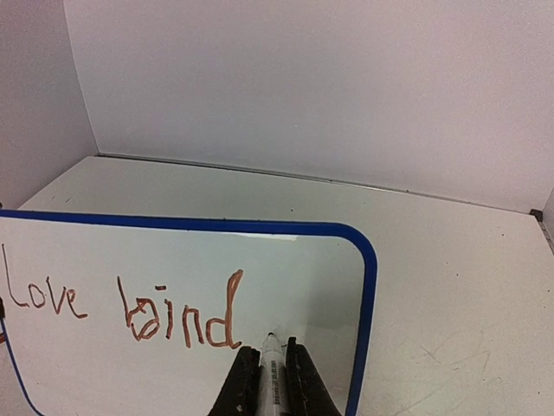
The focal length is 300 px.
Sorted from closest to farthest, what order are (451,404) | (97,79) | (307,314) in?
(307,314)
(451,404)
(97,79)

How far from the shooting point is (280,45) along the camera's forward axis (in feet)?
1.561

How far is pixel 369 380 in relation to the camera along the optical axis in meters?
0.252

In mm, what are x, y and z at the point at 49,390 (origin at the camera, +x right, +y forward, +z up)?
(-191, 175, -157)

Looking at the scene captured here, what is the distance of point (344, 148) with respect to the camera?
55.0cm

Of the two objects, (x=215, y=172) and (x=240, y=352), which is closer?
(x=240, y=352)

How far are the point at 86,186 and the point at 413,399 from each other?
72.4cm

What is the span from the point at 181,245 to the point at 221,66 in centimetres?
49.5

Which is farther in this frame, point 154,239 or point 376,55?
point 376,55

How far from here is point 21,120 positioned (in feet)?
1.775

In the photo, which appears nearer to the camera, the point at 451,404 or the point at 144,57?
the point at 451,404

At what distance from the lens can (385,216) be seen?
0.461 meters

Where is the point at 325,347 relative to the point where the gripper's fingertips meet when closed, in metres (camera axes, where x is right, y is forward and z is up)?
(0.025, 0.041, -0.018)

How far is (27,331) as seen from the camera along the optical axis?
17.2 centimetres

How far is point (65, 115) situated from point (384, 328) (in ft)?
2.908

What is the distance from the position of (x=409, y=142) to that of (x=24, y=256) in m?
0.564

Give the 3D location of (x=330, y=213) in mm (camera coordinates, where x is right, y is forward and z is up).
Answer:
(96, 474, -8)

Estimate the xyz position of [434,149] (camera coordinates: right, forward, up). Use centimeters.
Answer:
(29.9, 47.9, 10.7)

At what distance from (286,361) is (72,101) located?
89.8 centimetres

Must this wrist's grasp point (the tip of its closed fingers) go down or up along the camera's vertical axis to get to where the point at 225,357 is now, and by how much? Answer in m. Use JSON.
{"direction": "down", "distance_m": 0.028}

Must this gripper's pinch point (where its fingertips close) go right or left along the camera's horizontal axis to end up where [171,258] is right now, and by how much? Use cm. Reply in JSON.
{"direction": "left", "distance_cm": 5.2}

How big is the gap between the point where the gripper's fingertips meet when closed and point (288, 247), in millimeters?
54

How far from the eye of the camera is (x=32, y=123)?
0.577m

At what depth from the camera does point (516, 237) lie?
1.275 feet

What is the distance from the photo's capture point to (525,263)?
0.340 m

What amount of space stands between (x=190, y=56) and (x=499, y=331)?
69.5 centimetres

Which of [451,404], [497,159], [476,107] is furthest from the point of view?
[497,159]
